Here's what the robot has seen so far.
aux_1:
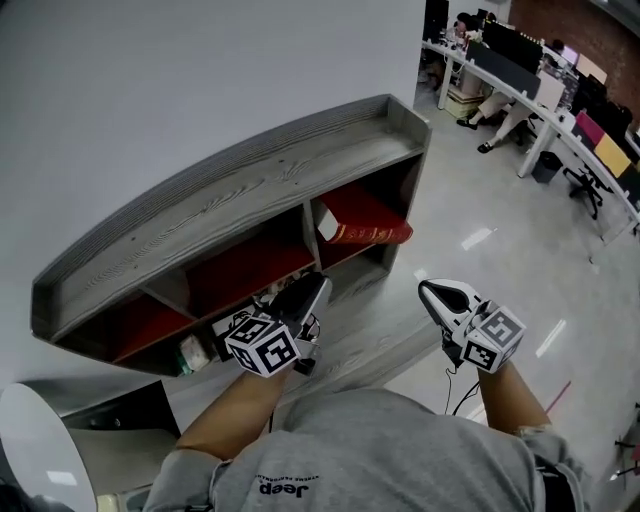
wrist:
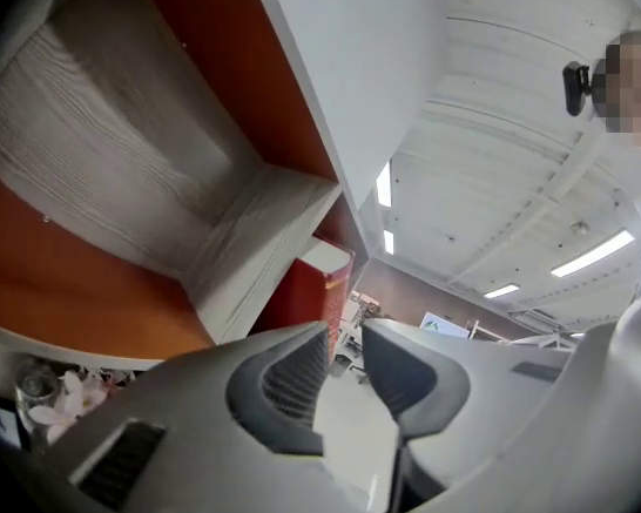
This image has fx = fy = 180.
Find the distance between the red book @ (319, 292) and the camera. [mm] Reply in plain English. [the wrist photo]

In camera coordinates, the red book @ (319, 292) has a depth of 169 mm.

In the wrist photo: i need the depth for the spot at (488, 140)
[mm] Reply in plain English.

The spot at (488, 140) sits 959 mm from the camera.

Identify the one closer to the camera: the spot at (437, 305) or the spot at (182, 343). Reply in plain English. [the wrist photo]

Depth-wise, of the spot at (437, 305) and the spot at (182, 343), the nearer is the spot at (182, 343).

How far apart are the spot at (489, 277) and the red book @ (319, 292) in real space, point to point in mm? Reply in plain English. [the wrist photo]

The vector from the spot at (489, 277) to the red book @ (319, 292) has a length of 4350 mm.

